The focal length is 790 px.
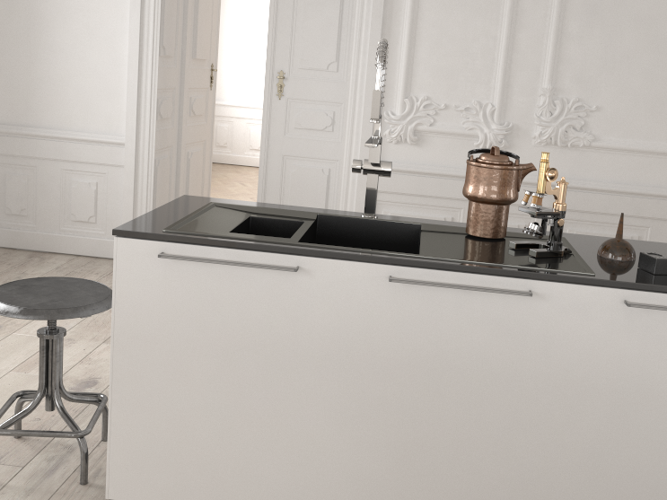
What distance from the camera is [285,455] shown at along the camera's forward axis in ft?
7.34

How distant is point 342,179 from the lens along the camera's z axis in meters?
5.01

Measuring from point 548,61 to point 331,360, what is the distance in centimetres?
318

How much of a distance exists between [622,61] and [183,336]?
3540 mm

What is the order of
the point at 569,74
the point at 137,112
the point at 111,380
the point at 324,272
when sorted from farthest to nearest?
the point at 137,112 → the point at 569,74 → the point at 111,380 → the point at 324,272

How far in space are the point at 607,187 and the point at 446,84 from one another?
3.84 feet

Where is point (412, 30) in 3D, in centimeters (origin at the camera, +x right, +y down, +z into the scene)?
(48, -133, 475)

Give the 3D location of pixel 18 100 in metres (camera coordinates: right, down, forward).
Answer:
(-2.02, -0.96, 5.16)

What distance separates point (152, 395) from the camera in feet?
7.36

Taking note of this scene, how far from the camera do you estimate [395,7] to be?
475 cm

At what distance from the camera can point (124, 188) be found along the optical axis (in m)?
5.15

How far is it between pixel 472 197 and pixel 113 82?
131 inches

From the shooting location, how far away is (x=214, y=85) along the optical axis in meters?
6.15

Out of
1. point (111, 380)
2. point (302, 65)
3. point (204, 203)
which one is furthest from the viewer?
point (302, 65)

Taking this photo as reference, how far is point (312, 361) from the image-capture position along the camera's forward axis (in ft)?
7.11

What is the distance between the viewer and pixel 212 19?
5.95 metres

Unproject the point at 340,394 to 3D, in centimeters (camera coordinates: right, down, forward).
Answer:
(2, 39, 218)

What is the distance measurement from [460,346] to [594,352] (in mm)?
350

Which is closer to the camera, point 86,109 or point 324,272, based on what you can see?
point 324,272

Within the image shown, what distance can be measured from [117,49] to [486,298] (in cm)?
369

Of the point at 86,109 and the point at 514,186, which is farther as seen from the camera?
the point at 86,109

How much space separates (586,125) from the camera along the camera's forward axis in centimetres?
476

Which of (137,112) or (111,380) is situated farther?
(137,112)
